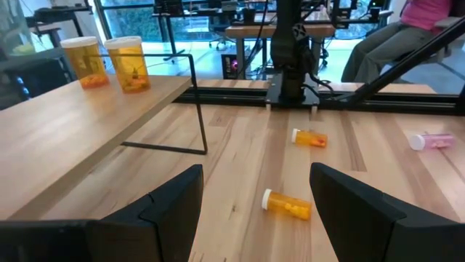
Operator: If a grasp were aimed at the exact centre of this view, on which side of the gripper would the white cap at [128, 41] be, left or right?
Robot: left
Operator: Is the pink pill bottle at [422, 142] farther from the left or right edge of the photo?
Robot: left
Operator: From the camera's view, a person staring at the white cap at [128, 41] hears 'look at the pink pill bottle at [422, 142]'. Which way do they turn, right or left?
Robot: right
